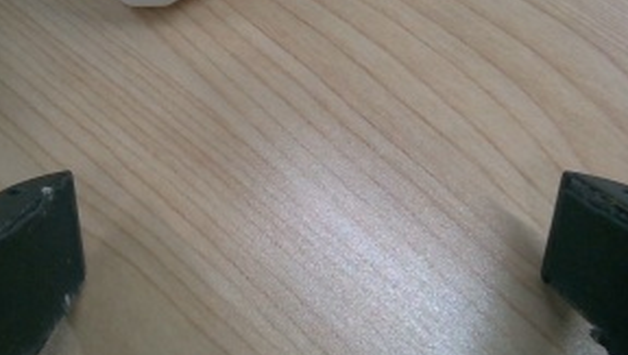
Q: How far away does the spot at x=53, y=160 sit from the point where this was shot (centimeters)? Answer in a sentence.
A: The distance from the camera to the spot at x=53, y=160 is 10.2 centimeters.
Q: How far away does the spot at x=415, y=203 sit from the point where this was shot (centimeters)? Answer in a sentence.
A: The distance from the camera to the spot at x=415, y=203 is 10.5 centimeters.
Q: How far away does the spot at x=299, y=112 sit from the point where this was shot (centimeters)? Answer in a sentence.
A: The distance from the camera to the spot at x=299, y=112 is 11.3 centimeters.
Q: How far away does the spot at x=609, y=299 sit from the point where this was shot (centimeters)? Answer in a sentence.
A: The distance from the camera to the spot at x=609, y=299 is 7.5 centimeters.
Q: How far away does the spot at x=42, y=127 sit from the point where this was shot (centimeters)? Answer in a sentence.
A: The distance from the camera to the spot at x=42, y=127 is 10.6 centimeters.
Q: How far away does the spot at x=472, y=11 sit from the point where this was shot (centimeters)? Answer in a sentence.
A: The distance from the camera to the spot at x=472, y=11 is 13.0 centimeters.
